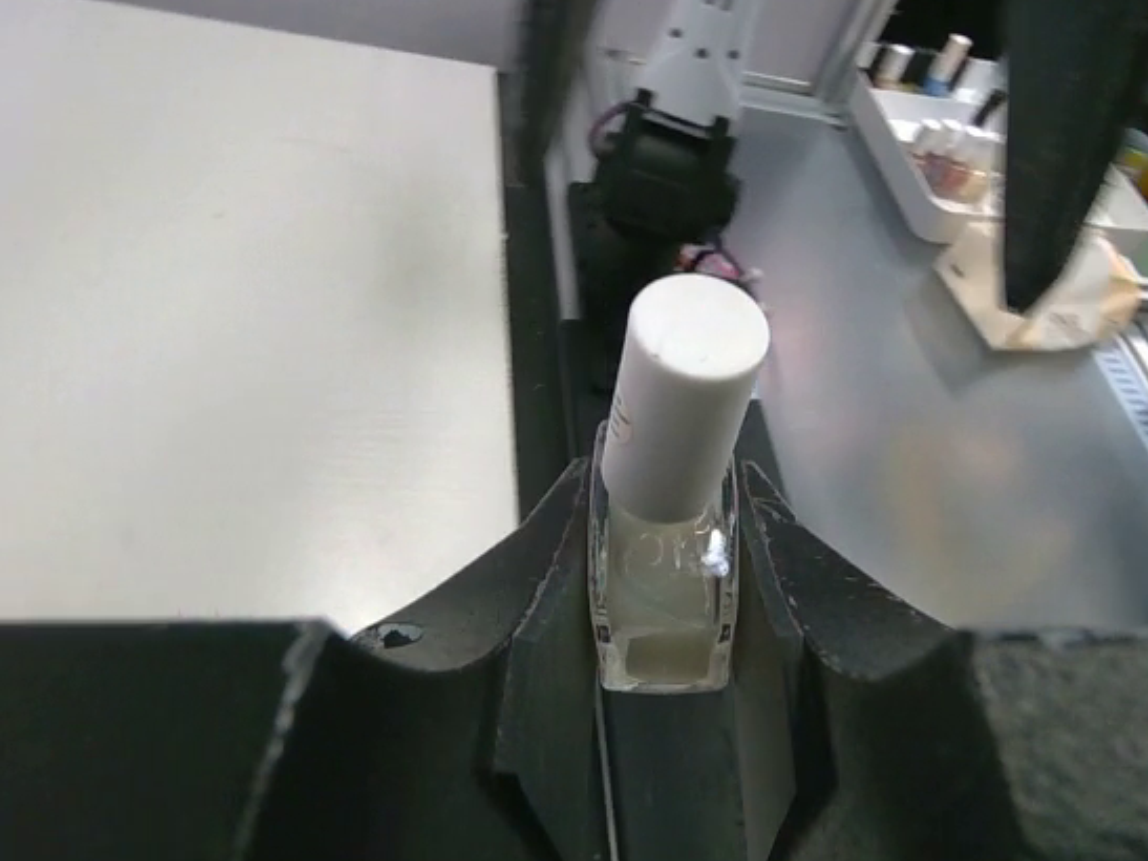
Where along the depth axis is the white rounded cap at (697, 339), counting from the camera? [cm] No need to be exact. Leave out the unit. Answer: 9
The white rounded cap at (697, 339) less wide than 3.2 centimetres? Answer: Yes
